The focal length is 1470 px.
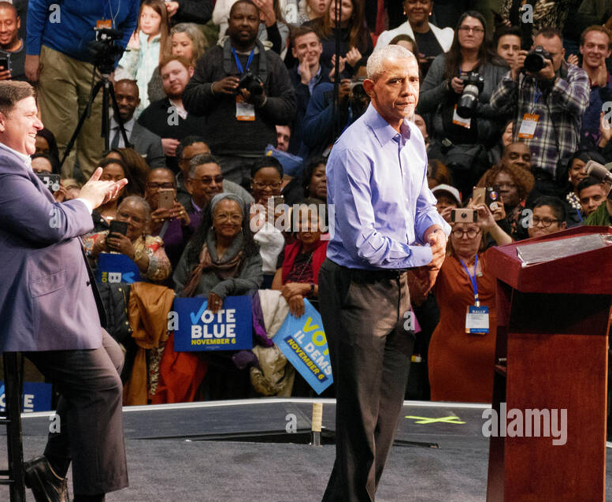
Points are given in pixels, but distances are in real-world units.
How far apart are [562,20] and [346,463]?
6.21 metres

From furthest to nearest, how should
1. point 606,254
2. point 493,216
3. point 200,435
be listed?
1. point 493,216
2. point 200,435
3. point 606,254

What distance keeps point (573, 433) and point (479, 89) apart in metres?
4.92

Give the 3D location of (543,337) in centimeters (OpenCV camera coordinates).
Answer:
(75, 27, 464)

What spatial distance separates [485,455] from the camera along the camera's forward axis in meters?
6.71

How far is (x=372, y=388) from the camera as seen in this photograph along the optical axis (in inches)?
186

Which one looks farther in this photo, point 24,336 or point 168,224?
point 168,224

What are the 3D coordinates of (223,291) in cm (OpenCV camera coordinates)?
(-46, 22, 818)

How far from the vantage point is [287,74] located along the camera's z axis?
9.54 meters

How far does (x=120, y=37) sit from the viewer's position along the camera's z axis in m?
9.22

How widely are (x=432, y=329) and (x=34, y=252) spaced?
3.78 m

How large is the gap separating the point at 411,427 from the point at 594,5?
456 centimetres

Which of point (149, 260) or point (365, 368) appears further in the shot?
point (149, 260)

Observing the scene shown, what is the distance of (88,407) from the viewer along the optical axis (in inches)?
193

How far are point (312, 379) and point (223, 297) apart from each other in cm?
68

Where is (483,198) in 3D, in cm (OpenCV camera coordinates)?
(99, -29, 819)

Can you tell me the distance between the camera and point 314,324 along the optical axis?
8.12m

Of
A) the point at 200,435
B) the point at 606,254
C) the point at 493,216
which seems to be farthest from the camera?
the point at 493,216

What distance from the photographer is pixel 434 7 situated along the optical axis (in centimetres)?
1057

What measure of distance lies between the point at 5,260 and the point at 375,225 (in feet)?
4.03

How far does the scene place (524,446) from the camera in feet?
15.2

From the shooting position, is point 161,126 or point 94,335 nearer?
point 94,335

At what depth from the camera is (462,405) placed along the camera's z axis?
25.3ft
